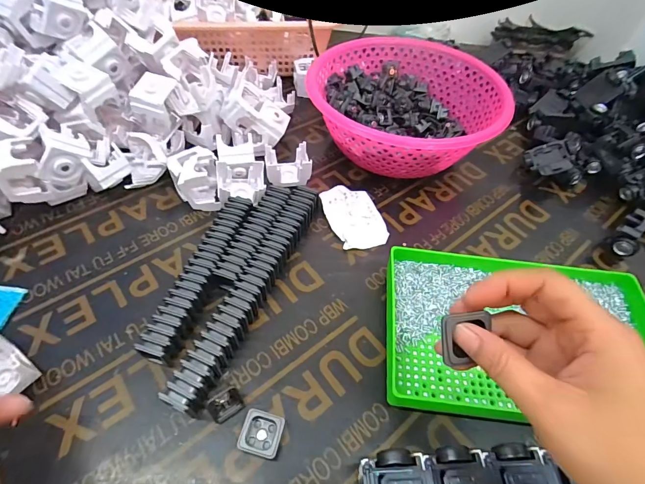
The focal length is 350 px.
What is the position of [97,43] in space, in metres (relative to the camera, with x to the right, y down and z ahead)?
(-0.258, -0.227, 0.405)

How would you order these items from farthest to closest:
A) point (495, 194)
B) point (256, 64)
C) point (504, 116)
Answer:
point (256, 64) > point (495, 194) > point (504, 116)

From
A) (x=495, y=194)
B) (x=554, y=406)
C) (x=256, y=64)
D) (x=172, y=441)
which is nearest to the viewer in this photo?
(x=554, y=406)

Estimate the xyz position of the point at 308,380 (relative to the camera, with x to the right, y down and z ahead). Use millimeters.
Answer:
(-13, 124, 314)

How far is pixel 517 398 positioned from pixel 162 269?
33.6 centimetres

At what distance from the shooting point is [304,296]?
14.41 inches

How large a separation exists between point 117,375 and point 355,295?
0.755 ft

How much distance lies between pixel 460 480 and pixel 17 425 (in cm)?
33.9

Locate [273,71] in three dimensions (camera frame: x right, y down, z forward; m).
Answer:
(-0.082, -0.284, 0.587)

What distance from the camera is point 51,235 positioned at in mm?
395

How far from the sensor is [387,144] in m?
0.41

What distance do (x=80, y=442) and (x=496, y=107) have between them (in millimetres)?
560

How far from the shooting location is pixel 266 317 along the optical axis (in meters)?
0.35

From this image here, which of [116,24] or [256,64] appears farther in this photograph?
[256,64]

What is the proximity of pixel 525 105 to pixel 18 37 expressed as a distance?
713 mm

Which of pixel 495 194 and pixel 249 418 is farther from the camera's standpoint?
pixel 495 194

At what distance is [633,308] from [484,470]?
0.759 ft

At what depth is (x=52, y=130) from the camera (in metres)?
0.38

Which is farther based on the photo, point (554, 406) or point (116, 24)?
point (116, 24)

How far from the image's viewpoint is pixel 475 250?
41.0cm

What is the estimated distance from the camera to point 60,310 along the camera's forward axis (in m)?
0.34

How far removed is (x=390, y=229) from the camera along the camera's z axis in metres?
0.42

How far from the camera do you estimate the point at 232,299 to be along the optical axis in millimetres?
331
